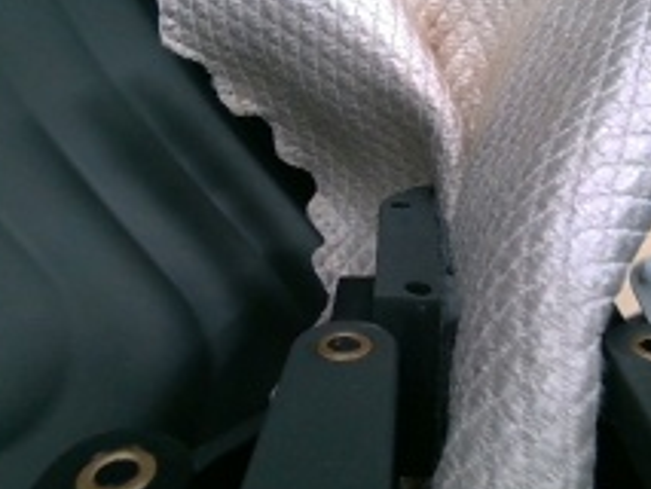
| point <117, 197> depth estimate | 17.6 cm |
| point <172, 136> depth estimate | 18.2 cm |
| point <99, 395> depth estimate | 16.5 cm |
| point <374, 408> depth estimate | 6.6 cm |
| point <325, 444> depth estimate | 6.2 cm |
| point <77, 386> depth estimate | 16.5 cm |
